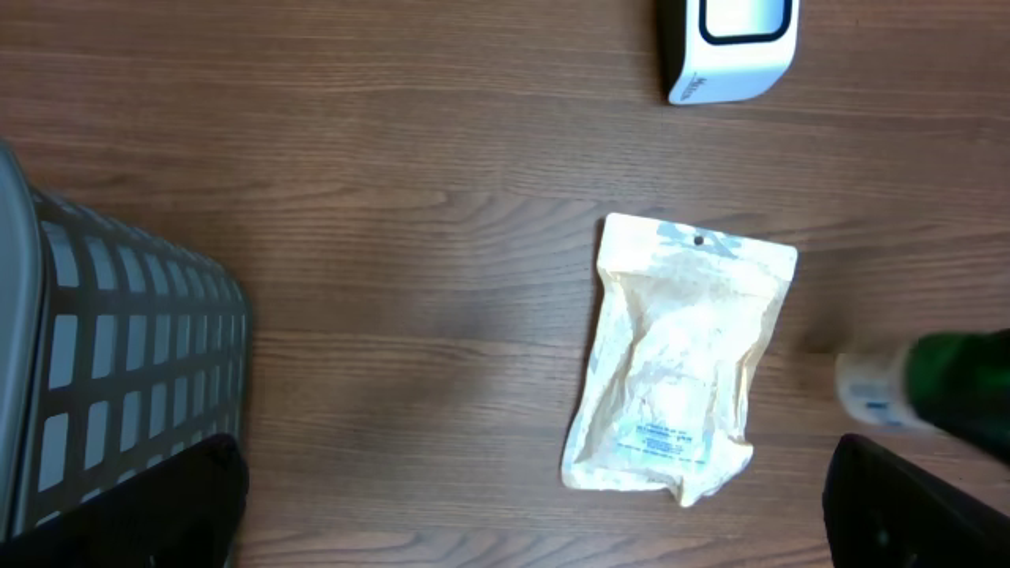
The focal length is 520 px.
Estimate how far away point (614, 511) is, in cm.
43.4
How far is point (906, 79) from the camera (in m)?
0.466
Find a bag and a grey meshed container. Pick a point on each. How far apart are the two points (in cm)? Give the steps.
Bag: pixel (696, 281), depth ≈ 42.2 cm
Grey meshed container: pixel (123, 310), depth ≈ 22.1 cm
Offset across the image ≈ 32.3 cm
Depth offset = 42.2 - 22.1 = 20.1 cm
Distance = √(offset across the image² + depth offset²) = √(32.3² + 20.1²) = 38.0 cm
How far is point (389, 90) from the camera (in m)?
0.435
